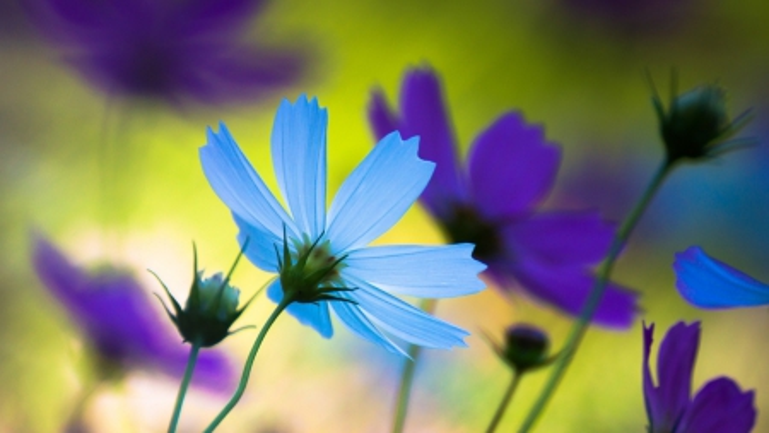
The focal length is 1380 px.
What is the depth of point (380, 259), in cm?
30.3
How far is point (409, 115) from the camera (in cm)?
46.2
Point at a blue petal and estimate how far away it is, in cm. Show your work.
Location: (301, 161)
Edges: (296, 101), (311, 238)
Apparent size = √((311 - 296)² + (238 - 101)²) = 138 px
True size ≈ 3.0 cm
Distance = focal length × true size / apparent size = 1380 × 3.0 / 138 = 30.0 cm
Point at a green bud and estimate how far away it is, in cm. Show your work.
Location: (205, 308)
Edges: (187, 341), (245, 245)
Apparent size = √((245 - 187)² + (341 - 245)²) = 112 px
True size ≈ 2.4 cm
Distance = focal length × true size / apparent size = 1380 × 2.4 / 112 = 29.6 cm
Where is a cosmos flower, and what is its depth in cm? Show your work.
Location: (340, 233)
Edges: (221, 127), (463, 343)
Apparent size = √((463 - 221)² + (343 - 127)²) = 324 px
True size ≈ 7.0 cm
Distance = focal length × true size / apparent size = 1380 × 7.0 / 324 = 29.8 cm
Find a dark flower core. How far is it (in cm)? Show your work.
Location: (311, 272)
Edges: (284, 250), (342, 300)
Apparent size = √((342 - 284)² + (300 - 250)²) = 77 px
True size ≈ 1.7 cm
Distance = focal length × true size / apparent size = 1380 × 1.7 / 77 = 30.5 cm
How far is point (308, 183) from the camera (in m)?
0.299
